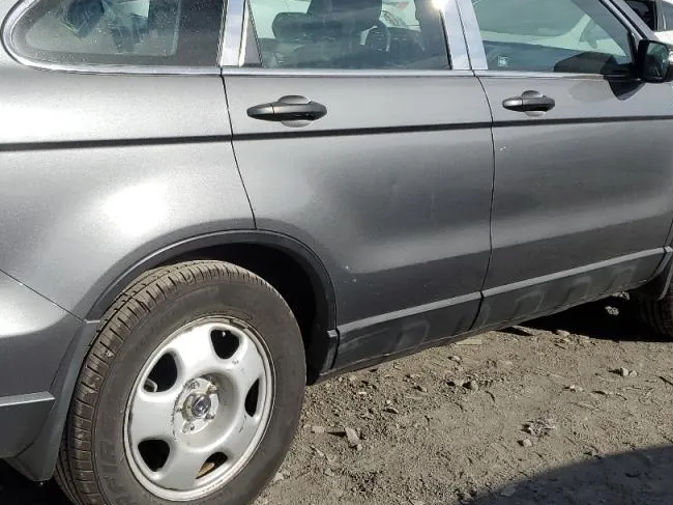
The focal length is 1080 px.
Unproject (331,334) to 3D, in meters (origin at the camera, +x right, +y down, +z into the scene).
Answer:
(-0.02, 0.25, 3.33)

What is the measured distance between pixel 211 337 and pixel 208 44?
2.65 ft

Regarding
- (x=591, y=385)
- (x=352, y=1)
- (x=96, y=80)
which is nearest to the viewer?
(x=96, y=80)

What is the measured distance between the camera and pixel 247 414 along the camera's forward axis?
3.15m

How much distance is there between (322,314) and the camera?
129 inches

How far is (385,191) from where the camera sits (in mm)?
3312

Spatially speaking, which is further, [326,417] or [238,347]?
[326,417]

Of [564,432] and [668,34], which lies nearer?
[564,432]

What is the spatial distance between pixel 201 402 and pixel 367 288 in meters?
0.65

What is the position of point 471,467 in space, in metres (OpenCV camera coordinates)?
(0.44, 0.71, 3.69)

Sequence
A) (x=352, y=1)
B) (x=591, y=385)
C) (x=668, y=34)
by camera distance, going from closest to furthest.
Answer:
(x=352, y=1), (x=591, y=385), (x=668, y=34)

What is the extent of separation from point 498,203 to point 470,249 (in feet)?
0.63

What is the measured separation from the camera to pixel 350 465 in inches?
143

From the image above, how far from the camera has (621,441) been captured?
13.1ft

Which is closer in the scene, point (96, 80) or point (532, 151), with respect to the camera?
point (96, 80)

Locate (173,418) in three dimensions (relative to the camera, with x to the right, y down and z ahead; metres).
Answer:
(-0.44, 0.45, 2.94)

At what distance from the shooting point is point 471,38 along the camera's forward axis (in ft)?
12.1

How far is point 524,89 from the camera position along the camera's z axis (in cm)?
380

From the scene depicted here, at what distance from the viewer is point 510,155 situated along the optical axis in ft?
12.2

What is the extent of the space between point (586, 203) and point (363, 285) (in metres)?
1.17

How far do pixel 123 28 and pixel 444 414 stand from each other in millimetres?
2005

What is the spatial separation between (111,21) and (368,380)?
2.06m

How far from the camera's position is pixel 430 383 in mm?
4368
